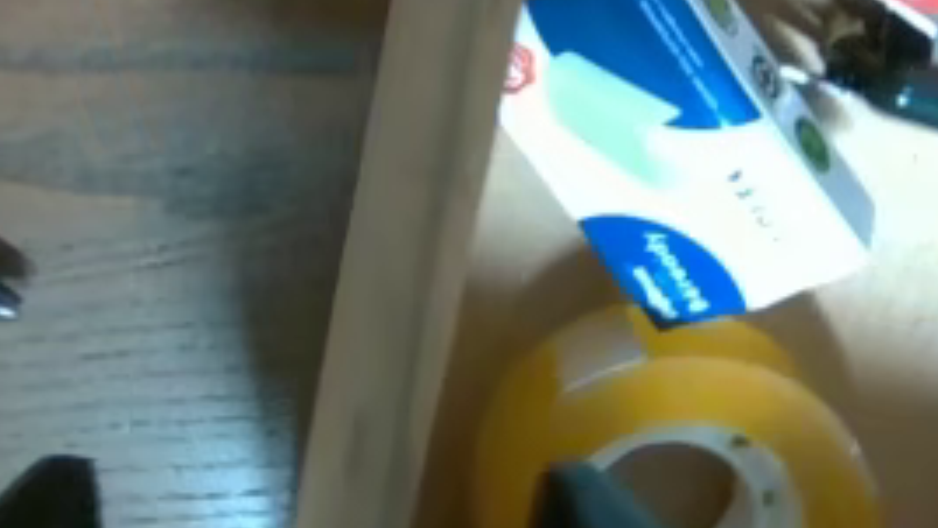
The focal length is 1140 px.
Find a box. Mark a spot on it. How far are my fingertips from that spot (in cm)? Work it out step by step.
Where the fingertips would meet: pixel (294, 514), depth ≈ 9.5 cm
Box: pixel (659, 124), depth ≈ 14.2 cm
Ahead = object depth − fingertip depth = 14.2 − 9.5 = 4.7 cm
Right of the fingertips ≈ 4.5 cm
Down from the fingertips ≈ -3.2 cm
Straight-line distance = √(ahead² + right² + down²) = √(4.7² + 4.5² + (-3.2)²) = 7.3 cm
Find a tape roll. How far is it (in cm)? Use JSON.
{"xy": [628, 386], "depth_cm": 15.4}
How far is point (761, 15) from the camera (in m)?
0.15
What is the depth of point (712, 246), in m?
0.15
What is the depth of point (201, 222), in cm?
17.0
